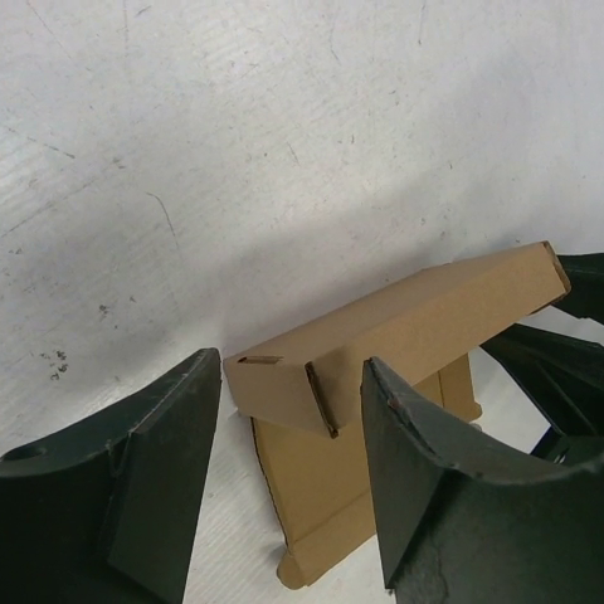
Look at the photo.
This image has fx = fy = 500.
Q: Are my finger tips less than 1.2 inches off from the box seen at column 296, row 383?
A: Yes.
